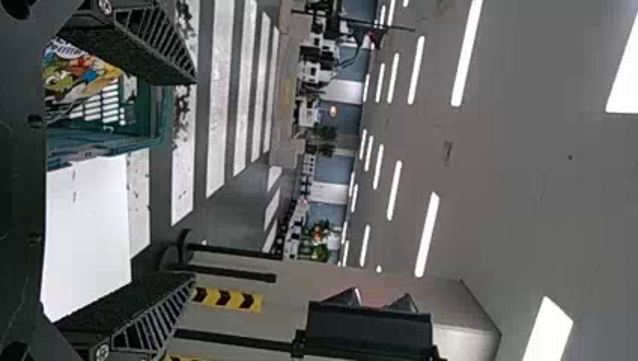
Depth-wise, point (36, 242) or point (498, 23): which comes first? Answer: point (36, 242)
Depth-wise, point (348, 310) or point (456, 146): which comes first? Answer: point (348, 310)
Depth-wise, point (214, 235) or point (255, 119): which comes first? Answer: point (214, 235)
